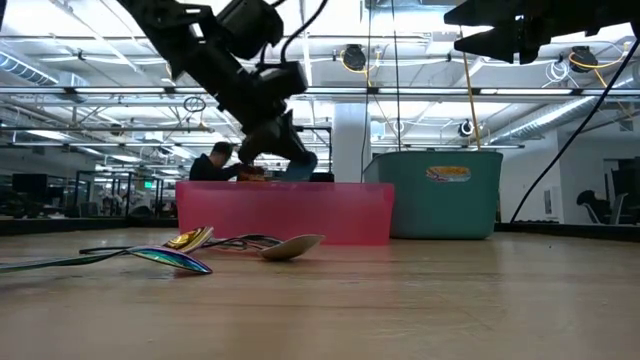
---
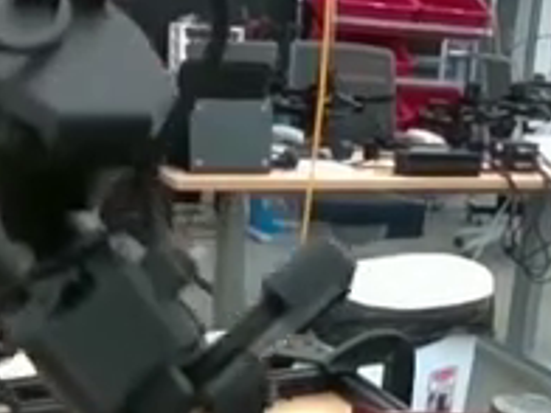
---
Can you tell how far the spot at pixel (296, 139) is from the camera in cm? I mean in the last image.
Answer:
279
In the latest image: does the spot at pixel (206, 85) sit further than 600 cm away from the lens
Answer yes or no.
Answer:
no
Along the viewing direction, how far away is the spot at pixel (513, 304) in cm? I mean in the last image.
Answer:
340
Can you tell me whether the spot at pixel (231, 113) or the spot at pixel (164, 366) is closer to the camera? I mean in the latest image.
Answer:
spot at pixel (164, 366)
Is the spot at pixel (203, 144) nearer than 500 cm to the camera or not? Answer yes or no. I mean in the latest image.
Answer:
yes
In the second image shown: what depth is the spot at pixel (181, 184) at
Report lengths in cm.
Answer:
237
